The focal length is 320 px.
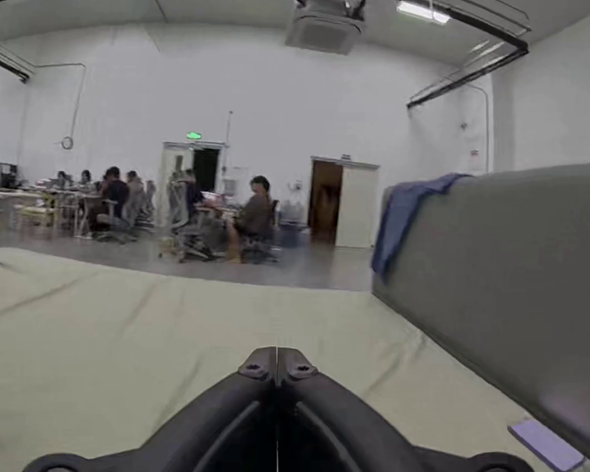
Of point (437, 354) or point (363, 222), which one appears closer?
point (437, 354)

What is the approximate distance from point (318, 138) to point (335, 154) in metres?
0.564

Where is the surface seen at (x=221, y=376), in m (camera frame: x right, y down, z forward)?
(-0.153, 0.300, 0.621)

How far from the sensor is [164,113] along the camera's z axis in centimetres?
670.0

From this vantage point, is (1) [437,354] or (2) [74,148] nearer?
(1) [437,354]

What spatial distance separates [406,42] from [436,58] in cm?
116.8

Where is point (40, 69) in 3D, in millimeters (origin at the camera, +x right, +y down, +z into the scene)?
(-7033, -4500, 5978)

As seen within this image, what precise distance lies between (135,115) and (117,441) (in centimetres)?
785.6

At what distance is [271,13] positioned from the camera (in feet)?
20.220

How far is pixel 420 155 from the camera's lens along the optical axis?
7.637 m

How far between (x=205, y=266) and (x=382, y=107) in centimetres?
601.5

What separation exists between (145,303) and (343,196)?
22.419 feet

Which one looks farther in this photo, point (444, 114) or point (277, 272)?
point (444, 114)

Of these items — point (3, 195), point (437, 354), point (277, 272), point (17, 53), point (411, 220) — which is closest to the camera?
point (437, 354)

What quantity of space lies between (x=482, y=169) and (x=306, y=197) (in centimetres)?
449.9

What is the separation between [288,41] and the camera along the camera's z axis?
4.074 meters

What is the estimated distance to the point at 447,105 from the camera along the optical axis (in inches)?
299.26

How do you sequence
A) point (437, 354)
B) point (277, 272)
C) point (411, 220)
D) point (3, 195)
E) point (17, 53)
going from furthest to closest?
1. point (17, 53)
2. point (277, 272)
3. point (3, 195)
4. point (411, 220)
5. point (437, 354)

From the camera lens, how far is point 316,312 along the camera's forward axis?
3.693ft

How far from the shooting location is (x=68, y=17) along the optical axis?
17.689 ft

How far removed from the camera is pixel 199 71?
22.019 ft

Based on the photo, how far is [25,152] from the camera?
20.297ft

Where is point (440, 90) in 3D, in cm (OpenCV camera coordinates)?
(323.3, -309.4, 596.9)
